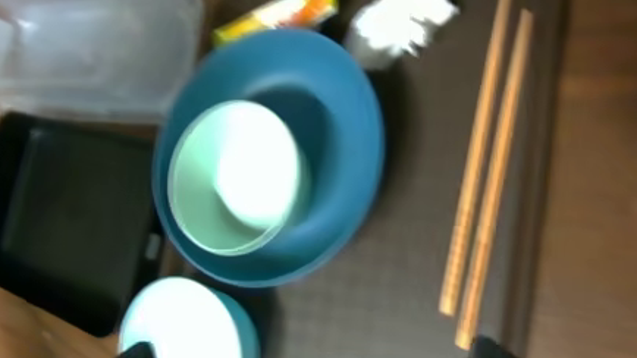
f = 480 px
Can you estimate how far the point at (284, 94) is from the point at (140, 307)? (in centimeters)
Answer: 21.6 centimeters
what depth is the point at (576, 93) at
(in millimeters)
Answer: 326 millimeters
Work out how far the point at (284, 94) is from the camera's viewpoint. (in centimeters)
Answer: 40.8 centimeters
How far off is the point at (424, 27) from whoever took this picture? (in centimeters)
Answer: 35.8 centimeters
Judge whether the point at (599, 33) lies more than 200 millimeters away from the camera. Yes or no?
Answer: yes
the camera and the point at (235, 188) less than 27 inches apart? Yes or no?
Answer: yes
